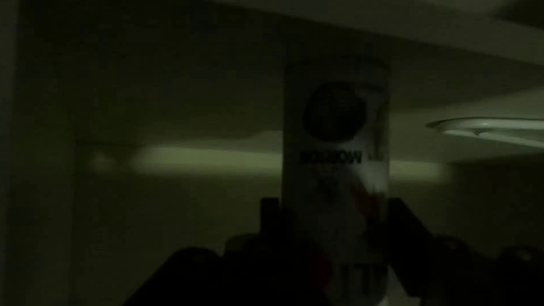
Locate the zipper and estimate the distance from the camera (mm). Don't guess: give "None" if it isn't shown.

None

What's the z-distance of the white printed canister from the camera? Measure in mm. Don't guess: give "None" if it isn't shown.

~139 millimeters

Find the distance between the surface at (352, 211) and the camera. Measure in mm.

~138 millimeters

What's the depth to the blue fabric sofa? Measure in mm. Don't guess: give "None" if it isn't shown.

None

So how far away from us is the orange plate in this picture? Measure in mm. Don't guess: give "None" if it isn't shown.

None

